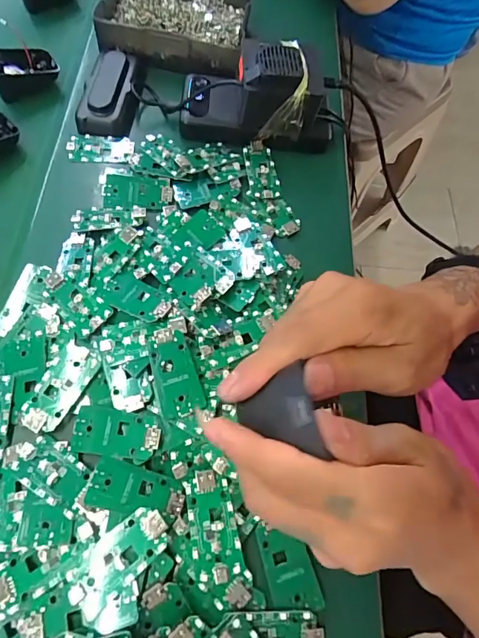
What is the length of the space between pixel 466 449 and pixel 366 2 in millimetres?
531

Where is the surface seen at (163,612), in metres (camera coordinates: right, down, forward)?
(-0.047, 0.176, 0.276)

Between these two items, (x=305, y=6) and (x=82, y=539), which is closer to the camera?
(x=82, y=539)

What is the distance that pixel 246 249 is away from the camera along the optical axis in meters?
0.371

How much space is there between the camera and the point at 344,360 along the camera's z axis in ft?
0.689

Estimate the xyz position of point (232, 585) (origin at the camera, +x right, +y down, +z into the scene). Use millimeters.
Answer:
(-5, 169, 291)

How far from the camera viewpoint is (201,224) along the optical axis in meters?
0.377

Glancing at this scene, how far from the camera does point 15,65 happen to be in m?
0.419

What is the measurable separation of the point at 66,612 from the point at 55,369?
0.148m

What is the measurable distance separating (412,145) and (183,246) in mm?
763

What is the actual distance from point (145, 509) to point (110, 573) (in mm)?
39

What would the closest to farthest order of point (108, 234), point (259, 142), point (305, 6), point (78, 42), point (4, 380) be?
point (4, 380) < point (108, 234) < point (259, 142) < point (78, 42) < point (305, 6)

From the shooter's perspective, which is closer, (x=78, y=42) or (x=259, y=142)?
(x=259, y=142)

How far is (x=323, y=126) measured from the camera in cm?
42.6

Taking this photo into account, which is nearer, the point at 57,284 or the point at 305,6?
the point at 57,284

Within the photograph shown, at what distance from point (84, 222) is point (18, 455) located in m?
0.191

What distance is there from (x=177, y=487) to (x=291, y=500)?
0.137 m

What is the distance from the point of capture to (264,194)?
1.336 ft

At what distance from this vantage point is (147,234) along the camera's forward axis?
0.369m

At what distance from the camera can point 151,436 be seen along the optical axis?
303 millimetres

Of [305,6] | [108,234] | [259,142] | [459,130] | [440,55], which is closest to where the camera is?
[108,234]

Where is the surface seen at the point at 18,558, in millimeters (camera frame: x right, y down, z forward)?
(-138, 148, 276)

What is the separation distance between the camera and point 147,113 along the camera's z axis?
0.436 meters
